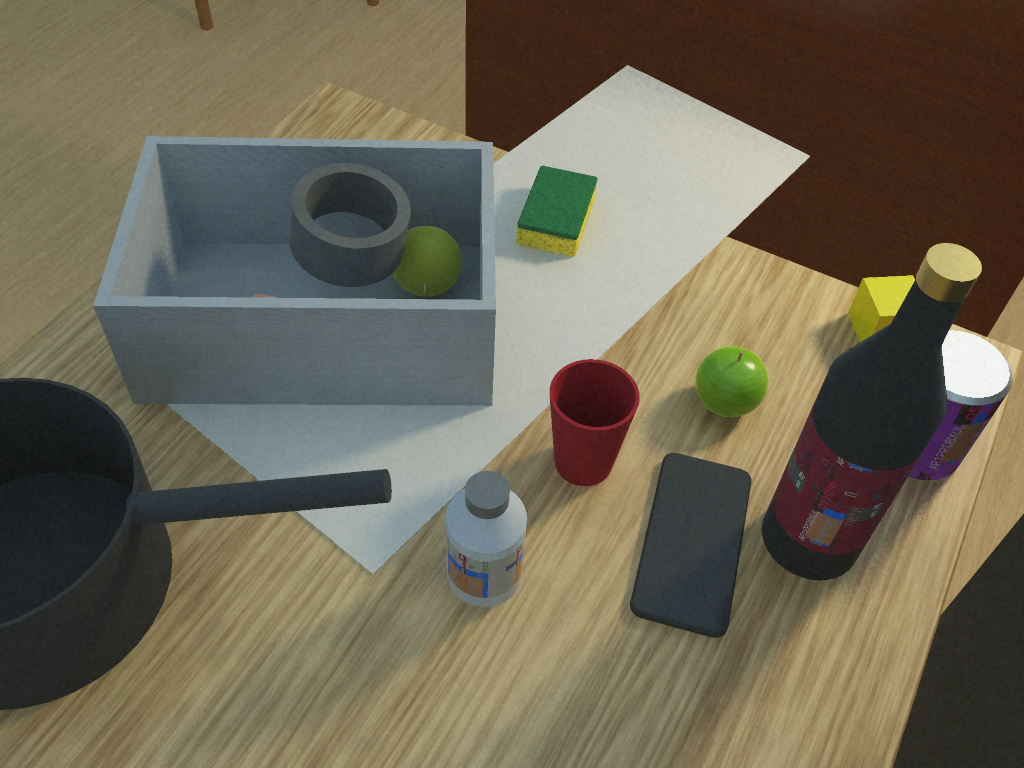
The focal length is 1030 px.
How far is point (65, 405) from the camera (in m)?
0.742
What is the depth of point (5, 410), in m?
0.747
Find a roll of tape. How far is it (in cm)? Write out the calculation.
Pixel: (349, 197)
Opposite edges: (337, 285), (358, 164)
Span in the image = sqrt((358 - 337)^2 + (285 - 164)^2) = 123 px
Actual span: about 10.9 cm
Distance = focal length * actual span / span in the image = 1030 * 10.9 / 123 = 91.3 cm
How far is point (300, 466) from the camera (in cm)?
82.5
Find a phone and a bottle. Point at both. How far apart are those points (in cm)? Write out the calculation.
Phone: pixel (692, 545), depth: about 78.6 cm
Bottle: pixel (485, 540), depth: about 69.1 cm
Offset in the image plane: about 15.7 cm
Depth offset = 78.6 - 69.1 = 9.5 cm
Straight-line distance = sqrt(offset in the image plane^2 + depth offset^2) = sqrt(15.7^2 + 9.5^2) = 18.4 cm
